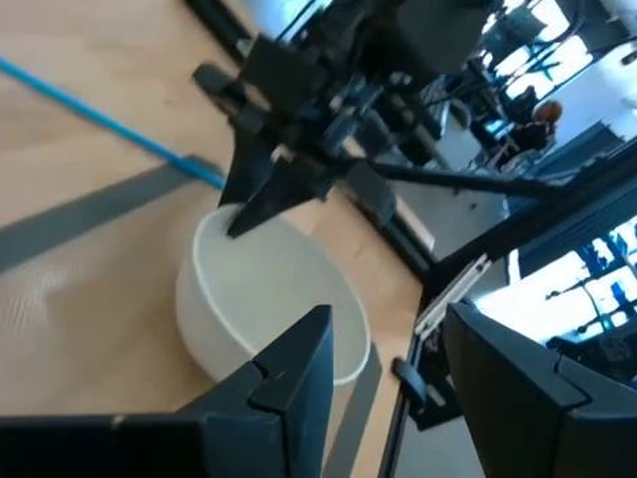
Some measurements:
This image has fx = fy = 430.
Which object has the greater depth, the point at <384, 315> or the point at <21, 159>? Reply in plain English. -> The point at <384, 315> is deeper.
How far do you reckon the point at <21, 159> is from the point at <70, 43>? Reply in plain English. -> Somewhere around 155 millimeters.
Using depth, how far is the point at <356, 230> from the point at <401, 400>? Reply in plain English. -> Estimated: 231 millimeters.
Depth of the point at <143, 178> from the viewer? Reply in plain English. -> The camera is 367 millimeters from the point at <143, 178>.
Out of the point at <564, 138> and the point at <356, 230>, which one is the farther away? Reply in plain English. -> The farther one is the point at <564, 138>.
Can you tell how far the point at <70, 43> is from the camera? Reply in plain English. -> That's 394 millimeters.
